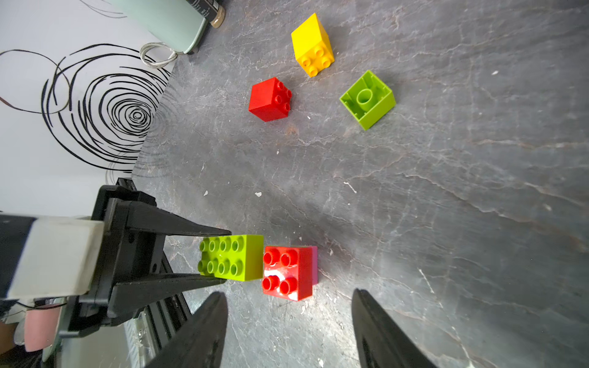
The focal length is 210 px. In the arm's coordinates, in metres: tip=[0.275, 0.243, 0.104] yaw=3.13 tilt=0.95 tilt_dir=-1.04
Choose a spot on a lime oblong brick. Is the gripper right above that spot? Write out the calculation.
Lime oblong brick: pixel (232, 254)
Spot straight below the gripper: (357, 280)
Gap right in the image ≈ -0.077 m
Gap up in the image ≈ 0.018 m
Image right, in the arm's axes = (cos(yaw), sin(yaw)) = (cos(3.13), sin(3.13)) = (-1.000, 0.012)
Image up, in the arm's axes = (-sin(yaw), cos(yaw)) = (-0.012, -1.000)
Move = gap right · image right + gap up · image up = -0.077 · (-1.000, 0.012) + 0.018 · (-0.012, -1.000) = (0.077, -0.019) m
Target = tip + move = (0.275, 0.243) + (0.077, -0.019) = (0.352, 0.224) m
Length of the move = √(0.077² + (-0.019)²) = 0.079 m
Lined up (within 0.02 m)? 0.079 ≥ 0.02, so no
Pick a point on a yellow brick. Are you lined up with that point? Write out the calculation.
Yellow brick: pixel (313, 54)
Spot straight below the gripper: (357, 280)
Gap right in the image ≈ -0.017 m
Gap up in the image ≈ 0.205 m
Image right, in the arm's axes = (cos(yaw), sin(yaw)) = (cos(3.13), sin(3.13)) = (-1.000, 0.012)
Image up, in the arm's axes = (-sin(yaw), cos(yaw)) = (-0.012, -1.000)
Move = gap right · image right + gap up · image up = -0.017 · (-1.000, 0.012) + 0.205 · (-0.012, -1.000) = (0.015, -0.205) m
Target = tip + move = (0.275, 0.243) + (0.015, -0.205) = (0.290, 0.038) m
Length of the move = √(0.015² + (-0.205)²) = 0.206 m
Lined up (within 0.02 m)? 0.206 ≥ 0.02, so no
